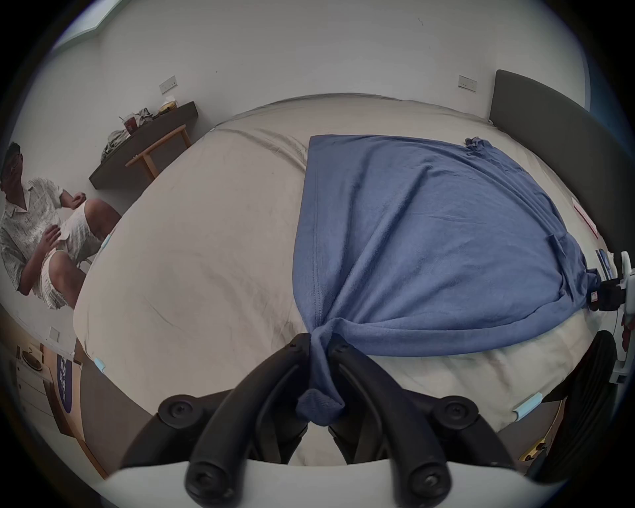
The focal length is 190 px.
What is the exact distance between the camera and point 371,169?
299 mm

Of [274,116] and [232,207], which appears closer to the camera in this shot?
[232,207]

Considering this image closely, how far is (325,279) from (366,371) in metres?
0.109

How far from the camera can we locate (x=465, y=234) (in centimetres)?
19.7

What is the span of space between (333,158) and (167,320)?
38.8 cm

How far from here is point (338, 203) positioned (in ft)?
0.811

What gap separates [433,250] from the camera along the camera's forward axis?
0.188 meters

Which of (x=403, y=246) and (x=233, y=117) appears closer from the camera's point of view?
(x=403, y=246)

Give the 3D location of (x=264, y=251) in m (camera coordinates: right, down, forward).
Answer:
(-0.067, -0.004, 0.228)

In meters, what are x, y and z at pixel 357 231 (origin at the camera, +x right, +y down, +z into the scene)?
(0.046, -0.028, 0.218)

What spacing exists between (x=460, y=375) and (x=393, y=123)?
0.695m

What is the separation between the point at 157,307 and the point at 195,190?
11.33 inches

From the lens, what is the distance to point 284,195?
0.958ft

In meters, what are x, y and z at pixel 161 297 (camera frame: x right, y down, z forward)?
(-0.223, 0.060, 0.202)

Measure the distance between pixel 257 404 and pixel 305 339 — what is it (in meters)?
0.054

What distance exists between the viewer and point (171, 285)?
0.213 metres

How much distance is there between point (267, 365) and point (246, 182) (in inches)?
13.80

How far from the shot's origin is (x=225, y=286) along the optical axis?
203 mm

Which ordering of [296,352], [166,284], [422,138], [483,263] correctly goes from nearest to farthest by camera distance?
[296,352]
[483,263]
[166,284]
[422,138]

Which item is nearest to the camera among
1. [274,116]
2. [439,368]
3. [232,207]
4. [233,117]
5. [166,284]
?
[439,368]

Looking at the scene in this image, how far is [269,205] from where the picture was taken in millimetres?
283

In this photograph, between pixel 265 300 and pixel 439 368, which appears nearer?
pixel 439 368

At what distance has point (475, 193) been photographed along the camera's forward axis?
24.4 cm
